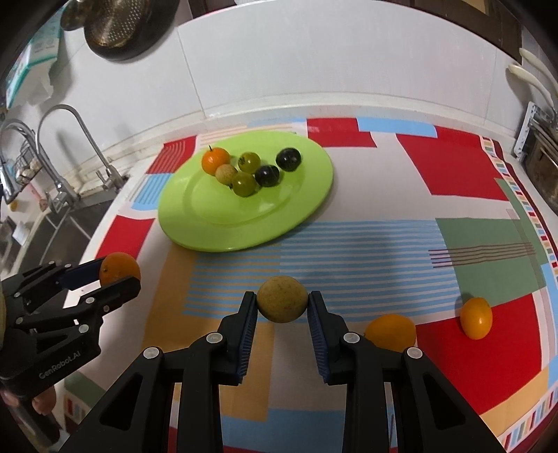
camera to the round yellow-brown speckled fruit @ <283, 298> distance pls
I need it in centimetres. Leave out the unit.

10.2

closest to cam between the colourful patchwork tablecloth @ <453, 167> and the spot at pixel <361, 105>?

colourful patchwork tablecloth @ <453, 167>

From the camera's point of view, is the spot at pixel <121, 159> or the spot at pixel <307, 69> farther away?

spot at pixel <121, 159>

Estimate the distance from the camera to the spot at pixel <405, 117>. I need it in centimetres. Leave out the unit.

28.8

